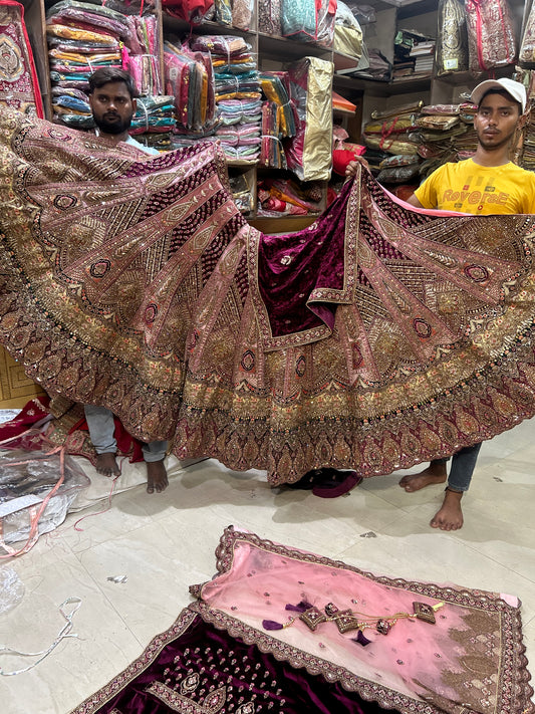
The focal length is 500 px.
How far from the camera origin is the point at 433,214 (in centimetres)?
178

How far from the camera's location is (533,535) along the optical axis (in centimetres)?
196

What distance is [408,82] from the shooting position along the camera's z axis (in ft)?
13.0

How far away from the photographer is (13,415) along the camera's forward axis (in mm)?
2674

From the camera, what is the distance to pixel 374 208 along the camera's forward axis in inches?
71.3

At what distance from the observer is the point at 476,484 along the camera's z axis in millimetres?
2316

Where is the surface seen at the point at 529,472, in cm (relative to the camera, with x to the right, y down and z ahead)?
(125, 55, 241)

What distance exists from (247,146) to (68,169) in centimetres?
169

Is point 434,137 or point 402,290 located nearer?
point 402,290

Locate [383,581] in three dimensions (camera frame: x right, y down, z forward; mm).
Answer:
(384, 742, 1663)

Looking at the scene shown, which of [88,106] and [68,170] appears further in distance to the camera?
[88,106]

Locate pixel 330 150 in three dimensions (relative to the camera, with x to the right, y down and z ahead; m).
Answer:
(0.45, -1.47, 3.59)

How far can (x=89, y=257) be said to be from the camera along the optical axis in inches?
71.8

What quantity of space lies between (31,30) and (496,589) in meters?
3.02

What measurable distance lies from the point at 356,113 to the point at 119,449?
3.46 meters

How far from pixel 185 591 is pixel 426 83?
4077 mm

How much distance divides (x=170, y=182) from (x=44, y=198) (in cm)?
44

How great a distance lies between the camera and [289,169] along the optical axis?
140 inches

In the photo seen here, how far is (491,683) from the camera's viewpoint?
1.32 meters

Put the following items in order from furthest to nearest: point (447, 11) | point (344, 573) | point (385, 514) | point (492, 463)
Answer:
point (447, 11), point (492, 463), point (385, 514), point (344, 573)

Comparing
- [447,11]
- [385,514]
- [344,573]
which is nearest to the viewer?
[344,573]

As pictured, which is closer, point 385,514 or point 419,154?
point 385,514

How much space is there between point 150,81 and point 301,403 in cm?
190
